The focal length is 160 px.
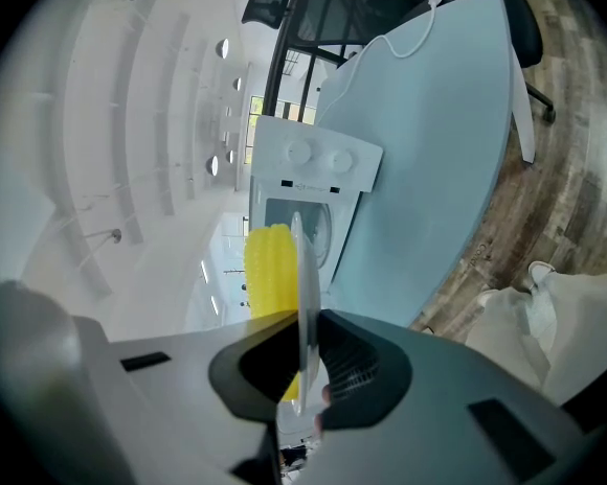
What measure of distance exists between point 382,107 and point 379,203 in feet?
0.74

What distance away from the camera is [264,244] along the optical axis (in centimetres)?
11.2

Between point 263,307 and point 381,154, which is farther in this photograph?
point 381,154

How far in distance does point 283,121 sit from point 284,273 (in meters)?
0.22

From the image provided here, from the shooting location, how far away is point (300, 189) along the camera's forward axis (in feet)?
1.00

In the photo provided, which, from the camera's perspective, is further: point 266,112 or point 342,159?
point 266,112

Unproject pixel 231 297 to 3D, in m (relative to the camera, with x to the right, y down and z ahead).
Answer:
(-2.749, 2.108, 5.699)

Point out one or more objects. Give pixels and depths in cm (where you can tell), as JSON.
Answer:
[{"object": "plate", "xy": [307, 273]}, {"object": "corn", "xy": [269, 273], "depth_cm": 10.9}]

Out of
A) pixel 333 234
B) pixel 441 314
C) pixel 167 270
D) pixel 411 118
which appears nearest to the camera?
pixel 411 118

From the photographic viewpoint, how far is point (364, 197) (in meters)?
0.35

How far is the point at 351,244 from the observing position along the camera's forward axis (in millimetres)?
405

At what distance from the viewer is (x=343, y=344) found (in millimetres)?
78

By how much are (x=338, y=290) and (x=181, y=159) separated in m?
5.51

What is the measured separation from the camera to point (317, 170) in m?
0.26

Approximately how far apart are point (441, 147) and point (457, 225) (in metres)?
0.12

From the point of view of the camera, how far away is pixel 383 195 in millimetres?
290

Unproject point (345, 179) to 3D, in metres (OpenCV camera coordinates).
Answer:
(0.081, -0.122, 0.284)

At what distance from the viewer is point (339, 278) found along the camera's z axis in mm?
460
